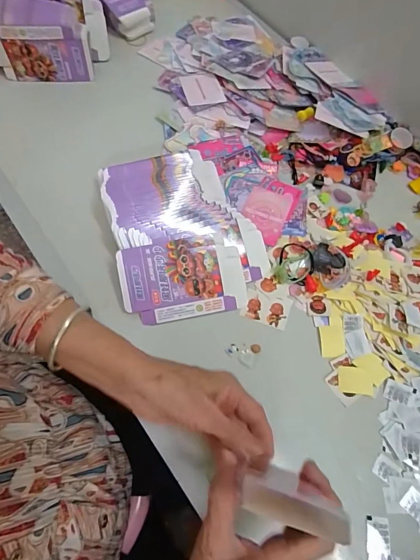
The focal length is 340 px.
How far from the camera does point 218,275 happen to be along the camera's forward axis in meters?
0.427

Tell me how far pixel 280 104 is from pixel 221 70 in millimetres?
118

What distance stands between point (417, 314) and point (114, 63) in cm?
65.1

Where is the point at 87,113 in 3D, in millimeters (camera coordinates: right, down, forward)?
(-199, -270, 574)

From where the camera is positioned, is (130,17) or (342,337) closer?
(342,337)

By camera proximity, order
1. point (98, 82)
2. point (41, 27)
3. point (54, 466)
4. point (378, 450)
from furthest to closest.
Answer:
point (98, 82)
point (41, 27)
point (378, 450)
point (54, 466)

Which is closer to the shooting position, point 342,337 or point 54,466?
point 54,466

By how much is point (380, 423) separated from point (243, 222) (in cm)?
29.0

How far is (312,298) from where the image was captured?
17.50 inches

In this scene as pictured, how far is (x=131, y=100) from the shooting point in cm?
59.1

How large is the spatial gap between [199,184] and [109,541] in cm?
42.3

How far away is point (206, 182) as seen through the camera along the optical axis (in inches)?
17.97

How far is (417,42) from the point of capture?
51.1 centimetres

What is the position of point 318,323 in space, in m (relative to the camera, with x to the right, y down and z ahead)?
(0.139, 0.056, 0.432)

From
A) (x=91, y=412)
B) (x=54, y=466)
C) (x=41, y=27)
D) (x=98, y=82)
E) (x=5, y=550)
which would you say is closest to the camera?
(x=5, y=550)

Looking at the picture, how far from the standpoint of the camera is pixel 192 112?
22.46 inches

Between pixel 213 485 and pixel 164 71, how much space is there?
65.2 cm

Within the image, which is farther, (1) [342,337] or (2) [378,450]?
(1) [342,337]

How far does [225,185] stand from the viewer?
1.700 ft

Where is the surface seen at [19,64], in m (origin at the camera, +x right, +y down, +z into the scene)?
(-0.295, -0.333, 0.552)

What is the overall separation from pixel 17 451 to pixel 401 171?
646mm

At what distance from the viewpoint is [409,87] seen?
56.2cm

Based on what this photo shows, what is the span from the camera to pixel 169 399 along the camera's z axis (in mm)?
269
